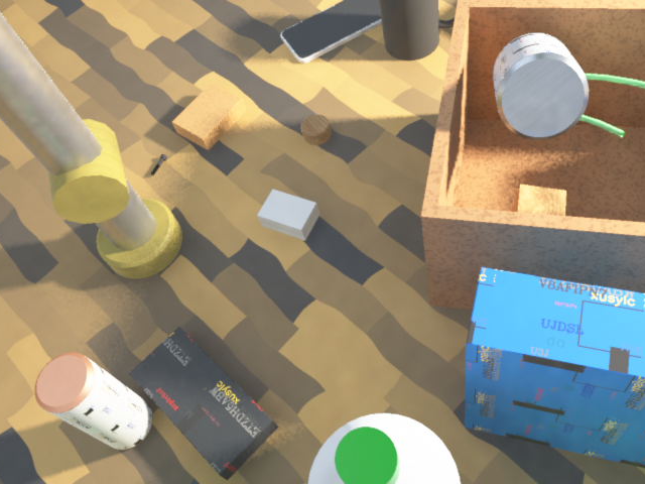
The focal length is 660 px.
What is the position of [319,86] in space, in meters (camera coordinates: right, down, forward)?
(-0.003, -0.204, 0.870)

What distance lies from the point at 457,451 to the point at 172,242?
37.9cm

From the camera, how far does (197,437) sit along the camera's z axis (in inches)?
24.85

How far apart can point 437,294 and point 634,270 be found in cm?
18.6

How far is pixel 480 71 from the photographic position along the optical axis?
725 millimetres

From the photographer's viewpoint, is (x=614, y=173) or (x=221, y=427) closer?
(x=221, y=427)

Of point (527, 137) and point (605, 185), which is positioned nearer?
point (527, 137)

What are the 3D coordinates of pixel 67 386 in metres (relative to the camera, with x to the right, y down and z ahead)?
(-0.214, 0.121, 0.560)

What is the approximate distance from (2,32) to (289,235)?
0.358 metres

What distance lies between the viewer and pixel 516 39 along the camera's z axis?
0.624 m

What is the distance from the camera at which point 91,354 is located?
726mm

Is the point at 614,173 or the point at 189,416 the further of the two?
the point at 614,173

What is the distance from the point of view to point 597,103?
72.8cm

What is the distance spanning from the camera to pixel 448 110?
592mm

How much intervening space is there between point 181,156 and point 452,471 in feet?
1.934

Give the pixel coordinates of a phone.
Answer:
(332,28)

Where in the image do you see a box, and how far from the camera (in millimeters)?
(608, 369), 416 millimeters

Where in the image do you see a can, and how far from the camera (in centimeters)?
[93,401], 56.8 centimeters

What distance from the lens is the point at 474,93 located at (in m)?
0.756

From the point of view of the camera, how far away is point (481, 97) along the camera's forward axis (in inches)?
29.88
